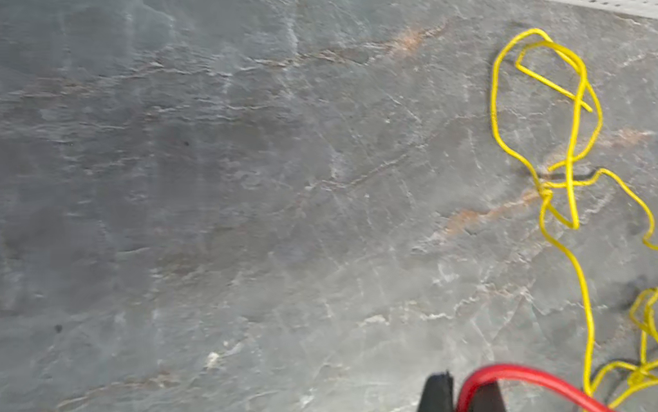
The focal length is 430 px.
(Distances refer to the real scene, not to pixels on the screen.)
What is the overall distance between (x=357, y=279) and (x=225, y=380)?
67 mm

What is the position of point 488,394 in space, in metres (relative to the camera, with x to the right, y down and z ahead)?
(0.031, 0.034, 0.082)

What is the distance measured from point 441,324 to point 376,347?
0.114 ft

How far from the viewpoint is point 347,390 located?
0.719ft

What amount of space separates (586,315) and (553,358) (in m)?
0.032

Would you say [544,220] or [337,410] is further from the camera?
[544,220]

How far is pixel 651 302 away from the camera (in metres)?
0.243

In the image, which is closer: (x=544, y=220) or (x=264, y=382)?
(x=264, y=382)

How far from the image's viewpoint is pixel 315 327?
220 millimetres

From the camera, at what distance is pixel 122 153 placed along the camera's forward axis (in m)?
0.217

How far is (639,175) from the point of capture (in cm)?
25.1

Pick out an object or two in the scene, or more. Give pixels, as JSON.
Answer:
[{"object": "red cable", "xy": [559, 383]}]

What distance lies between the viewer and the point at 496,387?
84 millimetres

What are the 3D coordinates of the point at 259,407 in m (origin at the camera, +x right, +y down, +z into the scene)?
(-0.026, 0.080, 0.215)

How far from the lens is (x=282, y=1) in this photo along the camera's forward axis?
0.758ft

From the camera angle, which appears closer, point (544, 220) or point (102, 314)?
point (102, 314)

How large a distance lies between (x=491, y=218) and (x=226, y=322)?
5.49 inches

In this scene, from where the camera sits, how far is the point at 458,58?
0.790 ft
